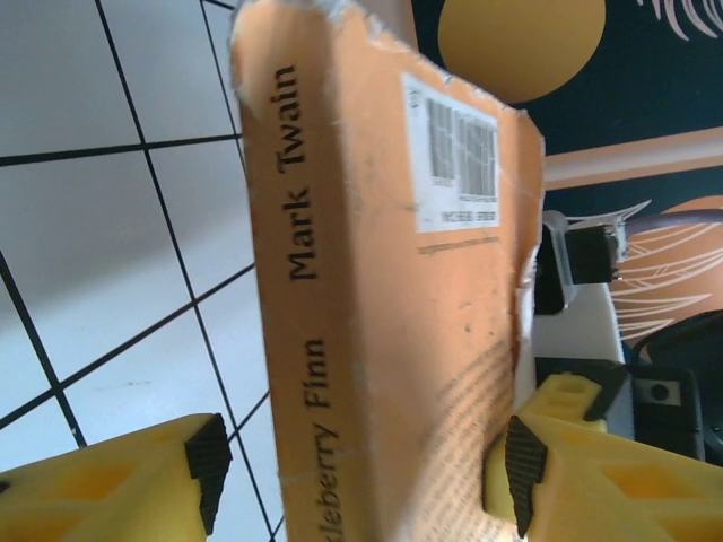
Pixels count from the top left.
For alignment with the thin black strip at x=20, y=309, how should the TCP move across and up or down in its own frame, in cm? left by 14.6 cm, then down by 2.5 cm
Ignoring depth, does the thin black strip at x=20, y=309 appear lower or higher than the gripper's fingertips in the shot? higher
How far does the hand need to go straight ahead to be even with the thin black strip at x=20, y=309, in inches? 3.6 in
